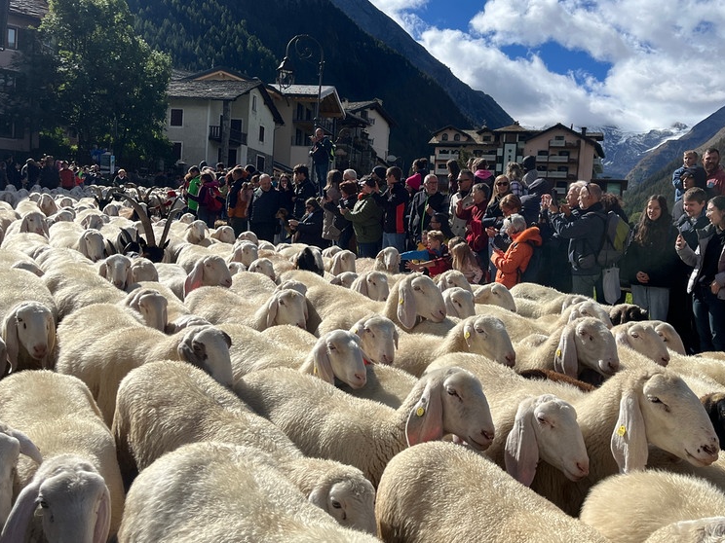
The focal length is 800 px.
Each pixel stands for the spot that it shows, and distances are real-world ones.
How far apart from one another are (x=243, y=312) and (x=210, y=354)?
2.42 m

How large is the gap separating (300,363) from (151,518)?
2478 millimetres

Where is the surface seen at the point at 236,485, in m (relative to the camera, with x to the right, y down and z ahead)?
(-0.51, 0.87, 3.29)

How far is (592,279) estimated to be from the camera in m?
10.3

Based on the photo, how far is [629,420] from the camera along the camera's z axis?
4.01 metres

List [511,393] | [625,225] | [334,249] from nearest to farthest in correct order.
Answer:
[511,393], [625,225], [334,249]

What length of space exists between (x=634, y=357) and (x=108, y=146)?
48.3 metres

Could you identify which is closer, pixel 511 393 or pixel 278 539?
pixel 278 539

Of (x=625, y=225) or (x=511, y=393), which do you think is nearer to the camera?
(x=511, y=393)

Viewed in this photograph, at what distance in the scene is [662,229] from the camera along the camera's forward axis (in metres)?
8.86

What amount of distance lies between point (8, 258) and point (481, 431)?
7489mm

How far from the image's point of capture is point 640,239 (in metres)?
8.89

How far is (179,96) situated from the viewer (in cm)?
6004

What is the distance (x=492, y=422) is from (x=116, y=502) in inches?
77.9

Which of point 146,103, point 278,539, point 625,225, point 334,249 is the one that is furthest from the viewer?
point 146,103

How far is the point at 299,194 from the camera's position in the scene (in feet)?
52.4

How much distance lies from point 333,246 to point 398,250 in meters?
1.02

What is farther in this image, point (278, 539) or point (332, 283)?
point (332, 283)

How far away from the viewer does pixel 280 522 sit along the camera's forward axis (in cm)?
303

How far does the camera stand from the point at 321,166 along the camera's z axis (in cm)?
1968

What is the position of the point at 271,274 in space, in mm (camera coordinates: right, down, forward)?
(-1153, 43, 10211)

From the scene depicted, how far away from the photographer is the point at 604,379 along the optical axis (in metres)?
5.73

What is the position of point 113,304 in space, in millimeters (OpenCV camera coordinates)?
(-2200, 289, 7190)
